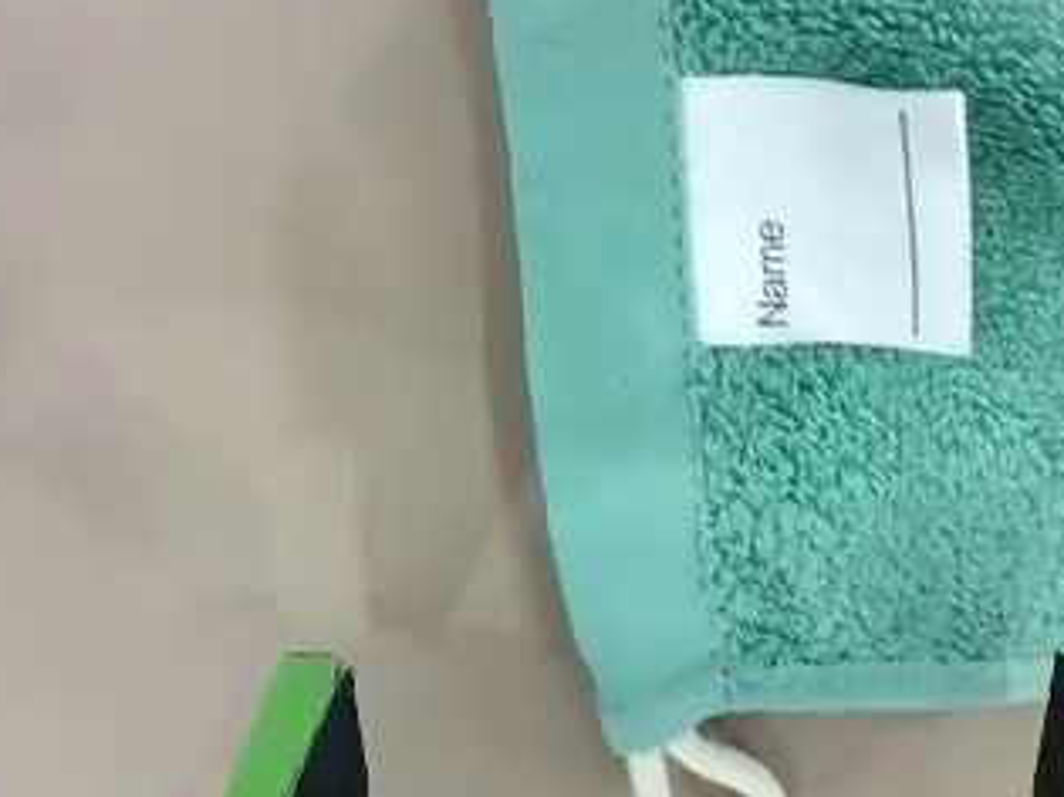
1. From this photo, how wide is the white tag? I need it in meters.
0.032 meters
